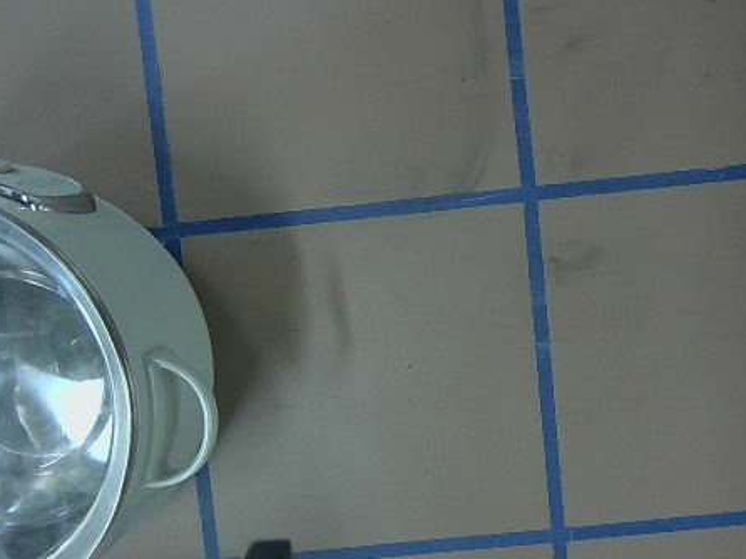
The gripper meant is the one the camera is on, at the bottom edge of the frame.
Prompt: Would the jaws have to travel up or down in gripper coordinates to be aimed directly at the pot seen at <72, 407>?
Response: down

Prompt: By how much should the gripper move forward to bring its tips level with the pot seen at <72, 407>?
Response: 12.8 in

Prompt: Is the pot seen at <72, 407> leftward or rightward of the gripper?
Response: left

